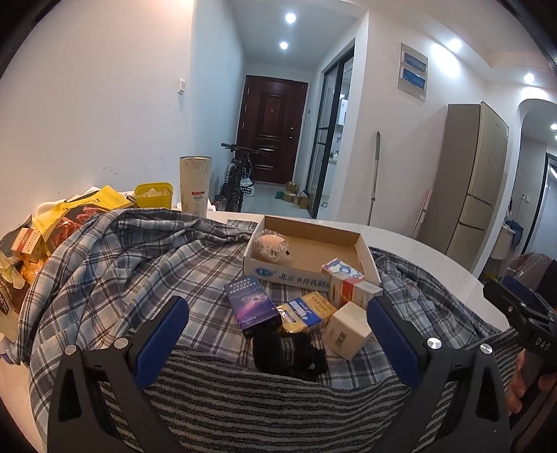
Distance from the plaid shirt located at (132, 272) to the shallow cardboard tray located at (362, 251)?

About 18.3 inches.

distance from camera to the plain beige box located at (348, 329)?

About 8.7 inches.

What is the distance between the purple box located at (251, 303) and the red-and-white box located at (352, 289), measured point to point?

About 5.4 inches.

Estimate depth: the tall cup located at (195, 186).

About 18.8 inches.

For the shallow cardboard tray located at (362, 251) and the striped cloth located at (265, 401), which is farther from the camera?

The shallow cardboard tray.

